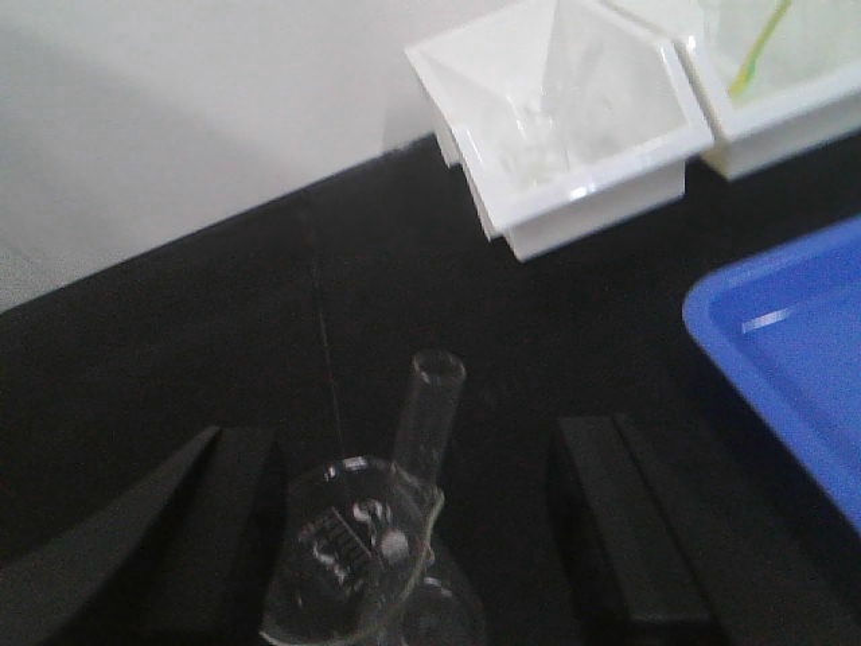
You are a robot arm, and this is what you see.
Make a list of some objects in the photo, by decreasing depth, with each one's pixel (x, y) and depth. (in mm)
1. white plastic bin: [565, 121], 595 mm
2. white plastic bin: [803, 90], 438 mm
3. blue plastic tray: [782, 323], 381 mm

